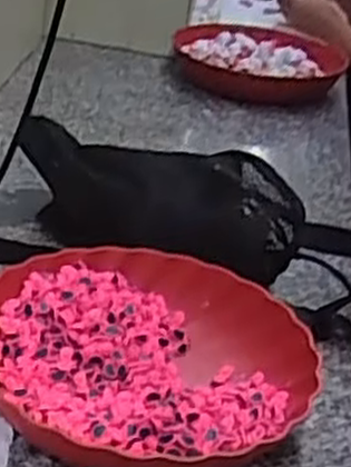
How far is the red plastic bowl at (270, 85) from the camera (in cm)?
128.1
